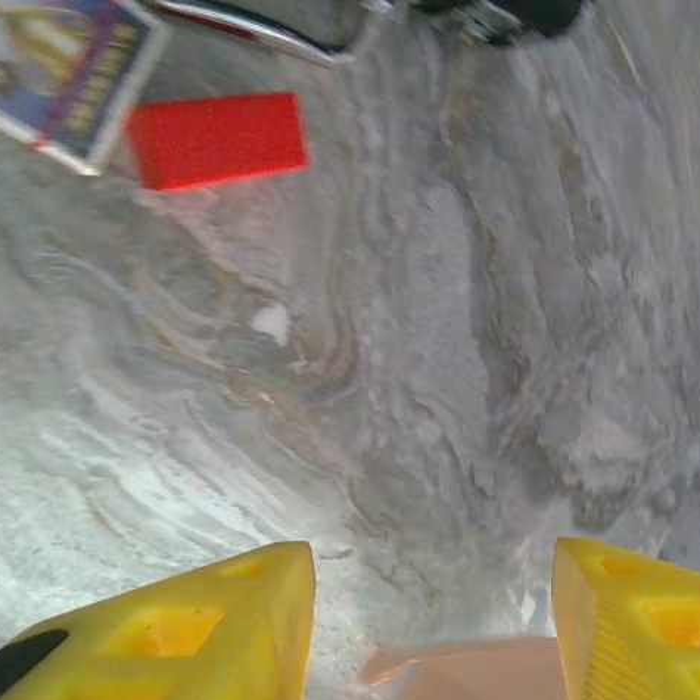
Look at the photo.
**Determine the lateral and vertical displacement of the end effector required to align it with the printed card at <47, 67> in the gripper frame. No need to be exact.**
It's 12 cm left and 8 cm up.

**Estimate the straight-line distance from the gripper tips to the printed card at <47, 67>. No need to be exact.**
I estimate 20 cm.

